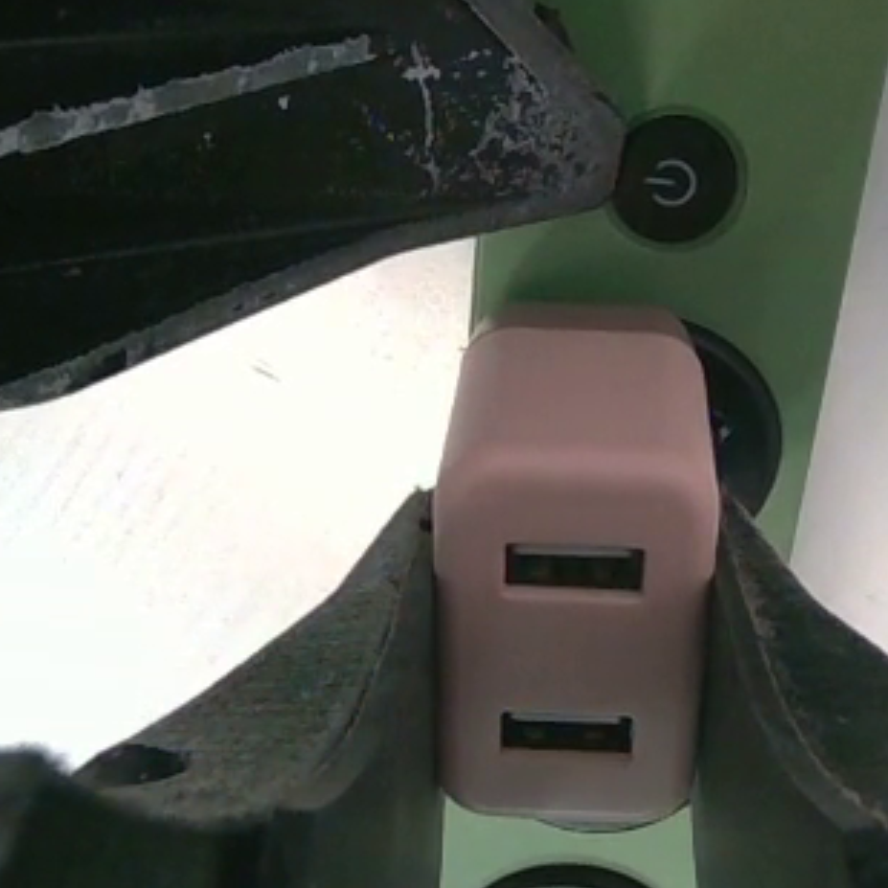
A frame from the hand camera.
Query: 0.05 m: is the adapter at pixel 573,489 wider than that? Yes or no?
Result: No
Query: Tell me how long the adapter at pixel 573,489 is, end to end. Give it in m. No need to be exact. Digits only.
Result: 0.05
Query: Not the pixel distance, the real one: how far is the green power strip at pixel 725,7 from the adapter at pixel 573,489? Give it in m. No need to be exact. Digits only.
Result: 0.05
